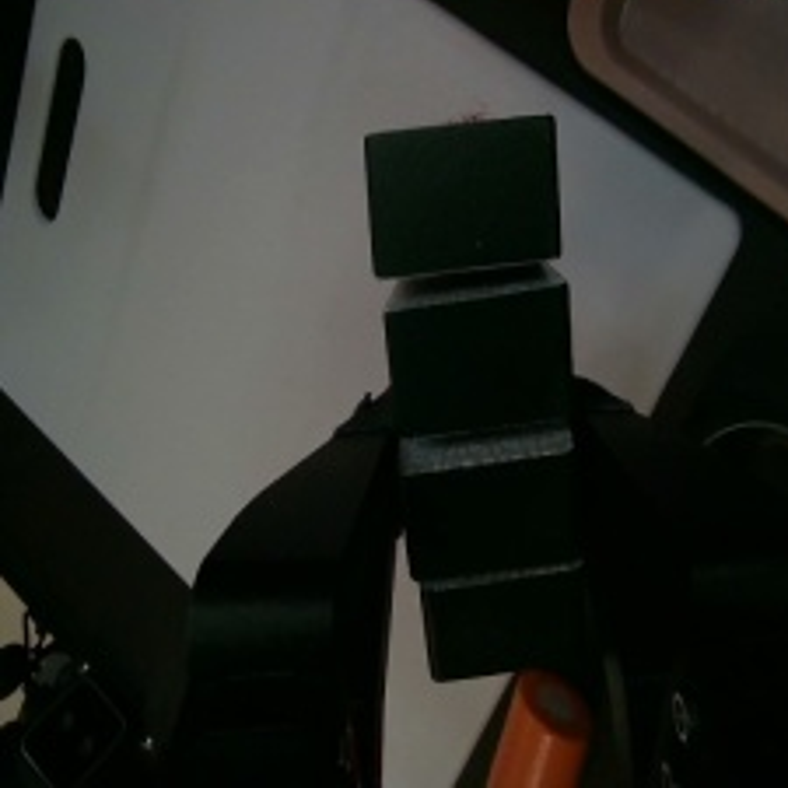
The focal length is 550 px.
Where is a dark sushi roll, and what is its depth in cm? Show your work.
Pixel: (471, 208)
Edge pixels: (370, 206), (558, 186)
Size in the image = √((558 - 370)² + (206 - 186)²) = 189 px
Actual size ≈ 3.5 cm
Depth = focal length × actual size / size in the image = 550 × 3.5 / 189 = 10.2 cm
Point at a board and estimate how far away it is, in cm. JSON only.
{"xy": [246, 208], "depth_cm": 28.1}
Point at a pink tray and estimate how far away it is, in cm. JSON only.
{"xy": [754, 33], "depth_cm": 19.4}
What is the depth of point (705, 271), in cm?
20.8
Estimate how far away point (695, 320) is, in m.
0.212
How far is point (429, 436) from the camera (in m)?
0.103
